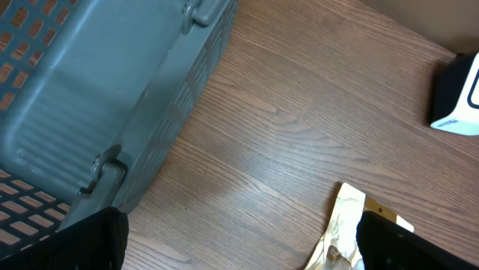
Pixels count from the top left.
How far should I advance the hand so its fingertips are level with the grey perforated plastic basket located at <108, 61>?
34.2 centimetres from the fingertips.

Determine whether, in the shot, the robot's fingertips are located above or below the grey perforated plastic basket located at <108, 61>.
In the shot, the robot's fingertips are below the grey perforated plastic basket located at <108, 61>.

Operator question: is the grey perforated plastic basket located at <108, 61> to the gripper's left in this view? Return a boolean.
true

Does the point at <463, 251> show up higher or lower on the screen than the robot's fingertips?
In the picture, the point at <463, 251> appears lower than the robot's fingertips.

